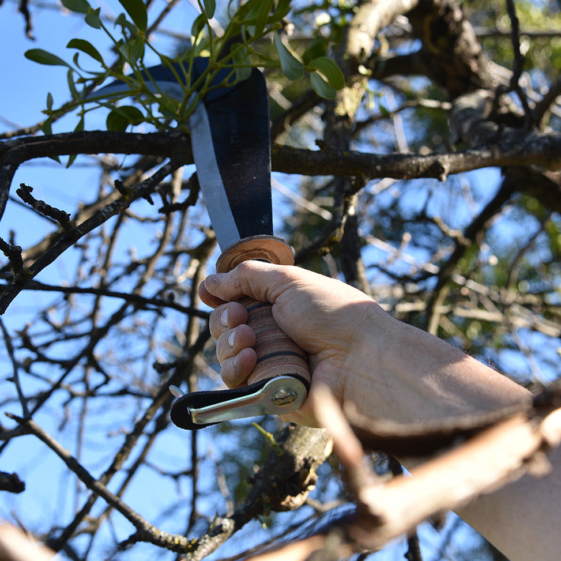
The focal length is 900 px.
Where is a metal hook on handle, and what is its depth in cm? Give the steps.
Location: (238, 402)
Edge pixels: (170, 413), (305, 391)
Span in pixels = √((305 - 170)² + (413 - 391)²) = 137 px
Physical span ≈ 8.5 cm
Distance from the camera = focal length × physical span / span in pixels = 900 × 8.5 / 137 = 55.8 cm
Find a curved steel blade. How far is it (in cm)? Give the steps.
Location: (225, 150)
Edge pixels: (194, 64), (262, 233)
Span in pixels = √((262 - 194)² + (233 - 64)²) = 182 px
Physical span ≈ 14.2 cm
Distance from the camera = focal length × physical span / span in pixels = 900 × 14.2 / 182 = 70.2 cm
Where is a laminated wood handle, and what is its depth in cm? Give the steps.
Location: (262, 315)
Edge pixels: (250, 236), (281, 374)
Span in pixels = √((281 - 250)² + (374 - 236)²) = 141 px
Physical span ≈ 9.8 cm
Distance from the camera = focal length × physical span / span in pixels = 900 × 9.8 / 141 = 62.6 cm
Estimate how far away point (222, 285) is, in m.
0.656
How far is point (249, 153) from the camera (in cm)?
70.6
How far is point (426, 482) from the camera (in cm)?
34.4
